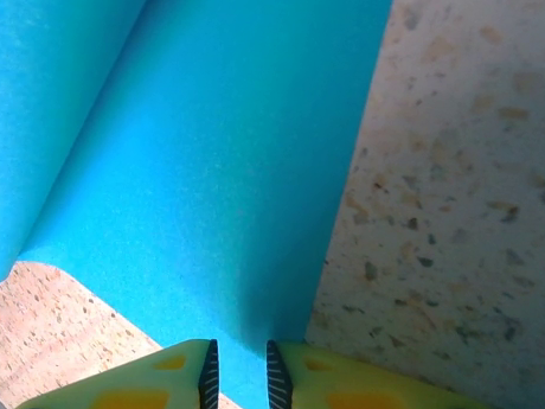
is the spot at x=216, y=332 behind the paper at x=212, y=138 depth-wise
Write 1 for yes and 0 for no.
1
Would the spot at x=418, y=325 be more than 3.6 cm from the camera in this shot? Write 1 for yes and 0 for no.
1
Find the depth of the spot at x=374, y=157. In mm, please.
Its depth is about 62 mm.
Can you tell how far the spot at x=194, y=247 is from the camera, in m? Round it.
Depth: 0.09 m.
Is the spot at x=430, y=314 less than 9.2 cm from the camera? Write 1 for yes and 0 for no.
1
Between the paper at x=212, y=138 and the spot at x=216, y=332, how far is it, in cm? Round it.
5 cm or so.
